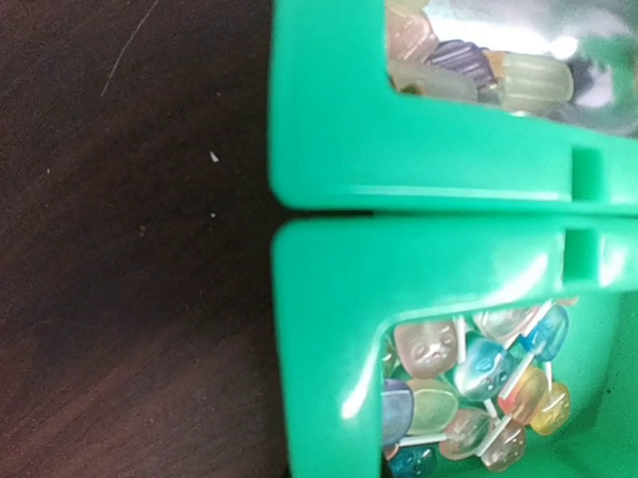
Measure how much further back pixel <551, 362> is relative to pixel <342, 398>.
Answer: Roughly 8 cm.
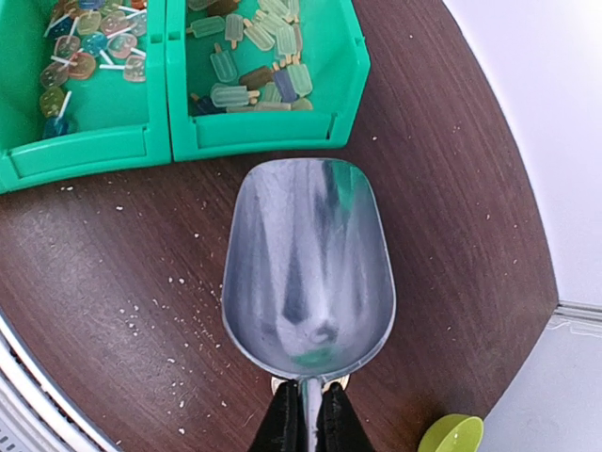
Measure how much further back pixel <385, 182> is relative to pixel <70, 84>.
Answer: Roughly 16 cm.
